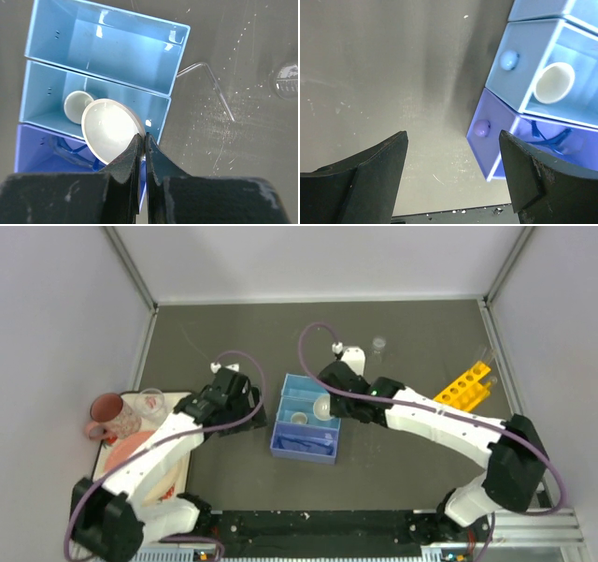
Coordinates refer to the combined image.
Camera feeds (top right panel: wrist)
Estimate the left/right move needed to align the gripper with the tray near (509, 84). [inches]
2.1 right
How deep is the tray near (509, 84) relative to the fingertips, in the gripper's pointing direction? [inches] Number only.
2.0
